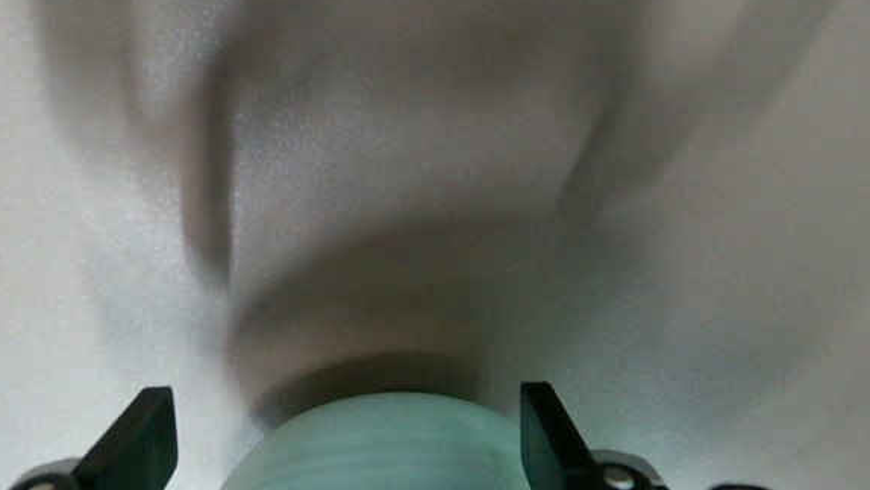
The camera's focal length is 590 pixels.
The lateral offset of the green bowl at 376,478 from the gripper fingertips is 0.008 m to the right.
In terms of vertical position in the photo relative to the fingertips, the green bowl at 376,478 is further down.
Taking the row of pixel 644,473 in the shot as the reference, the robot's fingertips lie above it.
